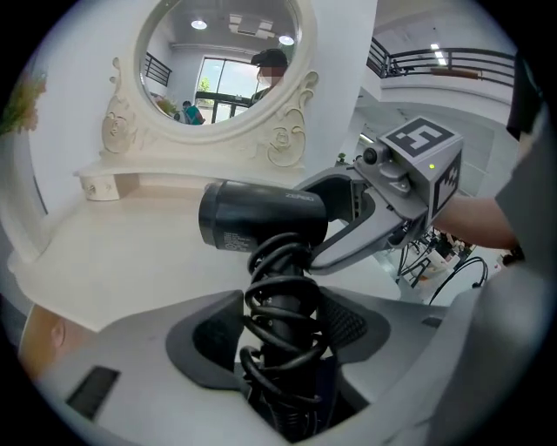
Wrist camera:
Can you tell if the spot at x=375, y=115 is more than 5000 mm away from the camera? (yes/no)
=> No.
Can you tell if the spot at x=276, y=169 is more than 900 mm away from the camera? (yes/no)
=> No.
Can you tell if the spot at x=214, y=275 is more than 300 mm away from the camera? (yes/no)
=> No.
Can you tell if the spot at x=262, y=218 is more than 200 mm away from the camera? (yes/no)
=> No.
